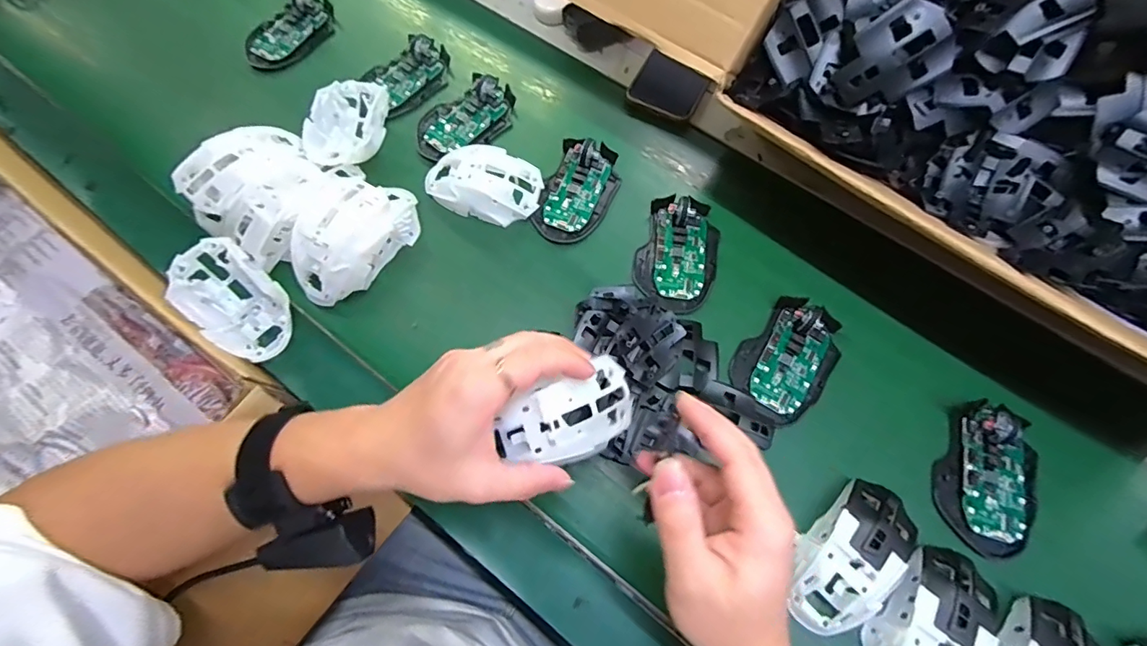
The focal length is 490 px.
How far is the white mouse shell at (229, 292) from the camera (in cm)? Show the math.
Opposite edges: (178, 254), (282, 351)
Physical size ≈ 12.2 cm
Size in the image = √((282 - 178)² + (351 - 254)²) = 142 px
Distance from the camera = focal length · physical size / size in the image = 490 · 12.2 / 142 = 42.1 cm
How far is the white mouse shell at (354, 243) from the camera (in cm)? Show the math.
Opposite edges: (290, 237), (418, 237)
Physical size ≈ 11.4 cm
Size in the image = 418 - 290 = 128 px
Distance from the camera = focal length · physical size / size in the image = 490 · 11.4 / 128 = 43.6 cm
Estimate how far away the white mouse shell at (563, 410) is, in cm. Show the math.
Opposite edges: (498, 454), (629, 388)
Physical size ≈ 9.8 cm
Size in the image = √((629 - 498)² + (454 - 388)²) = 147 px
Distance from the camera = focal length · physical size / size in the image = 490 · 9.8 / 147 = 32.7 cm
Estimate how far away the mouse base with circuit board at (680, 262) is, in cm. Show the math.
Opposite edges: (675, 194), (675, 313)
Physical size ≈ 10.9 cm
Size in the image = 313 - 194 = 119 px
Distance from the camera = focal length · physical size / size in the image = 490 · 10.9 / 119 = 44.9 cm
